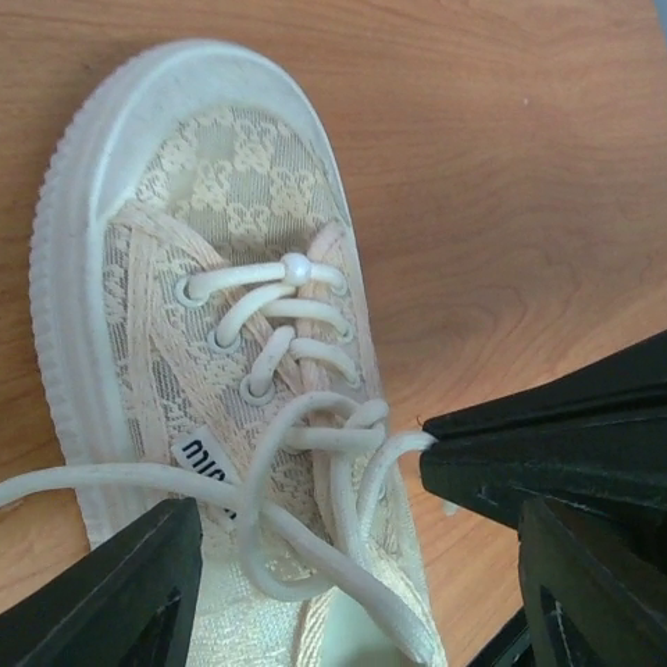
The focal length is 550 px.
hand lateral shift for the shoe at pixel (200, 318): 0.042 metres left.
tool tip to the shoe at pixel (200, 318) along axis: 0.059 metres.
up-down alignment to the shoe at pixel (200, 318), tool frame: 0.015 metres up.
